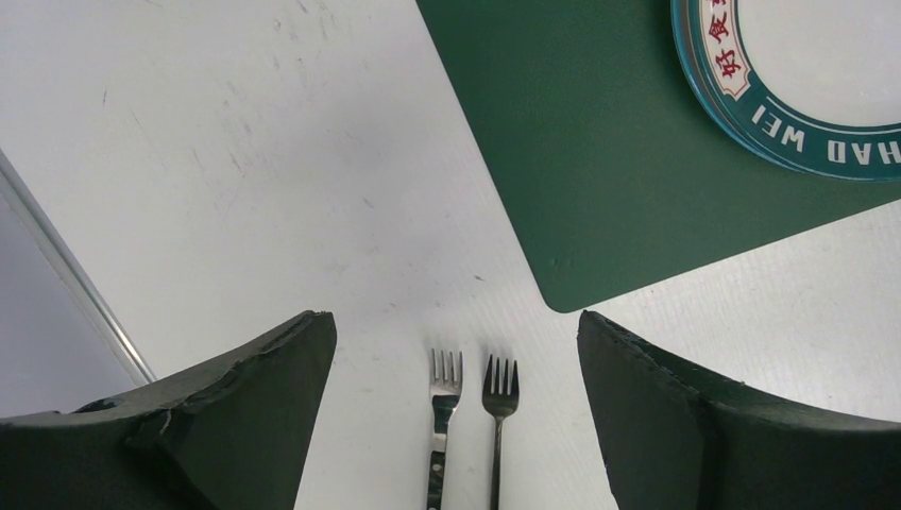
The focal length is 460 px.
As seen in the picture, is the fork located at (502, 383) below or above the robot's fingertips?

below

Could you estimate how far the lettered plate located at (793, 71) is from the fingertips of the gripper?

235 mm

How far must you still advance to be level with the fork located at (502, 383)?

66 mm

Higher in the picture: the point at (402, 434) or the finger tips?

the finger tips

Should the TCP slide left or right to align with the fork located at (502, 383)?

right

